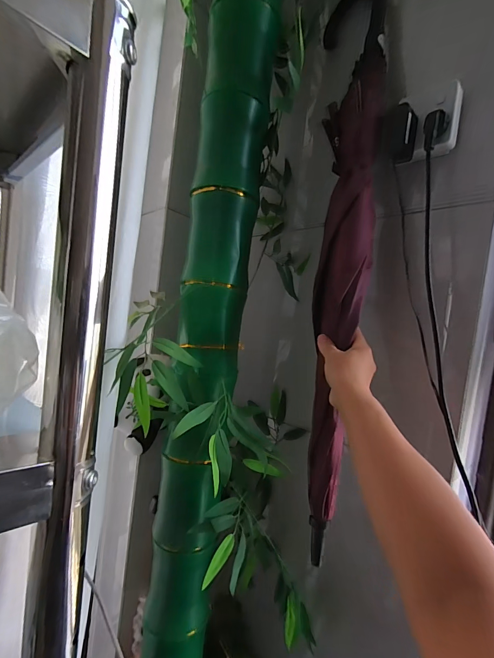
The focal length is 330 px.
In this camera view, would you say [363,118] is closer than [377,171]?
Yes

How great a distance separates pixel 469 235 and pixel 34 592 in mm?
654

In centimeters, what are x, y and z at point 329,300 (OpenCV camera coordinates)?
(12.0, -3.9, 47.4)

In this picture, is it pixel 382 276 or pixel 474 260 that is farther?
pixel 382 276

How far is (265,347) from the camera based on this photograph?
84.3 centimetres

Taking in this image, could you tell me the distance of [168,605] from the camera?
1.797ft

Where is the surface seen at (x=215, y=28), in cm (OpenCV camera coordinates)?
(-4.9, -48.7, 57.2)

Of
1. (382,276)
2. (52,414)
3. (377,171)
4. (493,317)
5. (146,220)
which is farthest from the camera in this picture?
(146,220)

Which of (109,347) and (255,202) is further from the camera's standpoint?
(255,202)

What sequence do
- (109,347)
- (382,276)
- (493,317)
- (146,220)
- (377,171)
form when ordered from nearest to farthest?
(109,347), (493,317), (377,171), (382,276), (146,220)

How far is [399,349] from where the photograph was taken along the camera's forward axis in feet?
2.156

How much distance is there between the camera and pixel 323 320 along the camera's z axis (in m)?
0.478

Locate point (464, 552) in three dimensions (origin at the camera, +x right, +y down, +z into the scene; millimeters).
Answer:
(158, 163, 225)

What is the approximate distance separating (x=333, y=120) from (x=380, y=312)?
354 mm

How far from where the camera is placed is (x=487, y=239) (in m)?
0.465

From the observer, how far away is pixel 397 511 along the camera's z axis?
0.899 feet

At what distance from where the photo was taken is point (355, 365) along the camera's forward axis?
40.6cm

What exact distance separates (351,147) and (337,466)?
1.503ft

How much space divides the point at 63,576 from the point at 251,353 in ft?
2.004

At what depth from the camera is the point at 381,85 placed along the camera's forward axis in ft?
1.692

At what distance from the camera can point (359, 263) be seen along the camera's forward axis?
0.454 metres

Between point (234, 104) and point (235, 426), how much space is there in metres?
0.511

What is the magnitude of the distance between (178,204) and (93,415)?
0.534 meters
